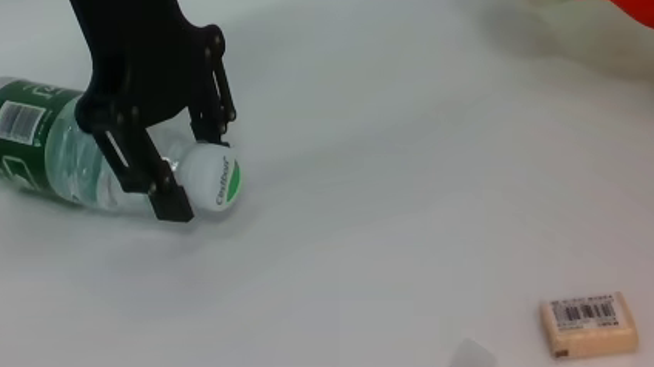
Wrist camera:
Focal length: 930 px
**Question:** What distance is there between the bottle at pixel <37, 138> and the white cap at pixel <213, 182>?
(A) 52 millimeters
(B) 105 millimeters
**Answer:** B

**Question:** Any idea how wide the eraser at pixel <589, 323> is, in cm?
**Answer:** 2.3 centimeters

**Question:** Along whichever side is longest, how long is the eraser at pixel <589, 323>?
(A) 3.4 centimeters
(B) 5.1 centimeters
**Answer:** A

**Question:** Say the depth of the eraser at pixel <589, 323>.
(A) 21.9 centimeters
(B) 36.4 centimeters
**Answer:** B

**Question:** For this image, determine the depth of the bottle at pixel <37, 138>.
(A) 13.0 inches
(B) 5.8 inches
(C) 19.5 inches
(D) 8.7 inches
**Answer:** C

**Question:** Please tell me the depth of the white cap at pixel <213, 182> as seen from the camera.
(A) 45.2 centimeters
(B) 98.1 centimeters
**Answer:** A

